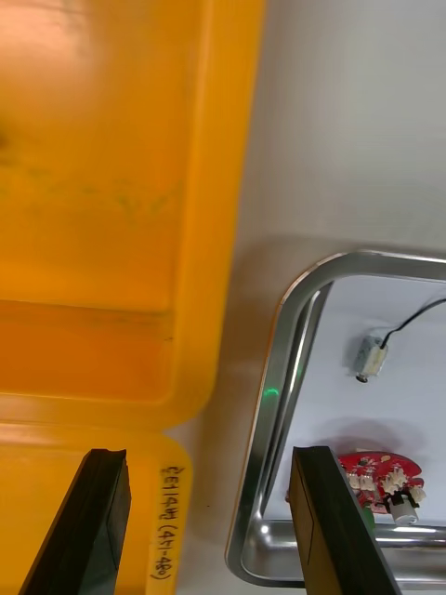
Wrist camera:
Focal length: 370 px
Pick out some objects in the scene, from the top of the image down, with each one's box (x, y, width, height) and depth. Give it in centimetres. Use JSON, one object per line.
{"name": "orange plastic bin", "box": [0, 0, 263, 595], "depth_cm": 16.3}
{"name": "metal tray", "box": [227, 250, 219, 340], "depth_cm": 26.9}
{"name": "small motor with wire", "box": [353, 298, 93, 85], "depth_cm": 20.6}
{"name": "red circuit board", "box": [338, 451, 86, 63], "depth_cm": 23.9}

